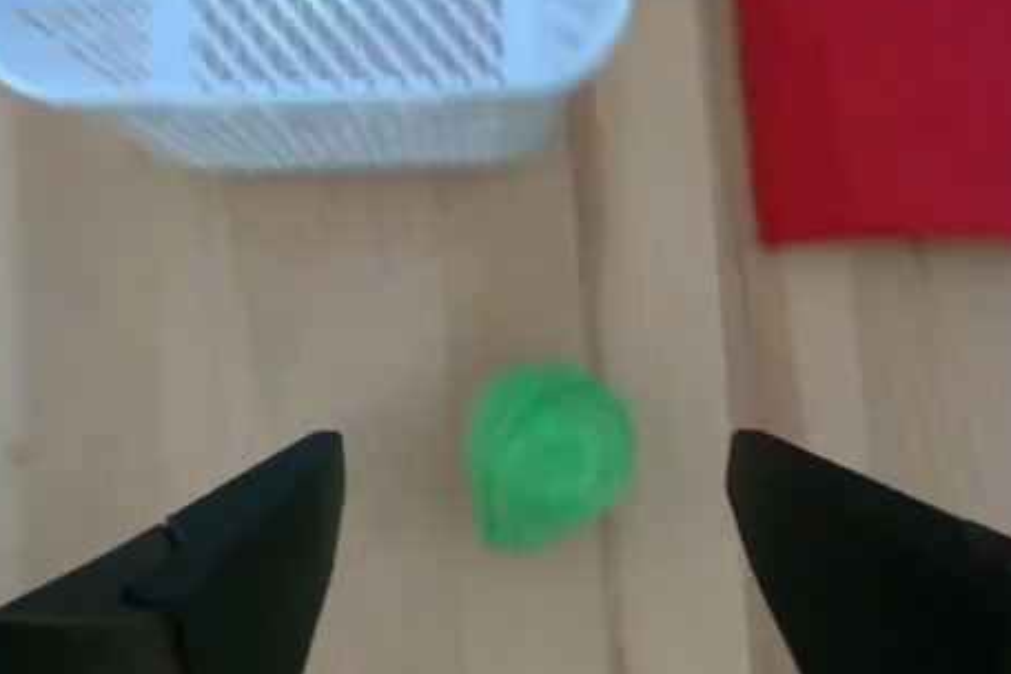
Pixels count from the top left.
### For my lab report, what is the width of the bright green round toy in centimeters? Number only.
4.9

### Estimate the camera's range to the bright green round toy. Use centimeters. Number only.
20.1

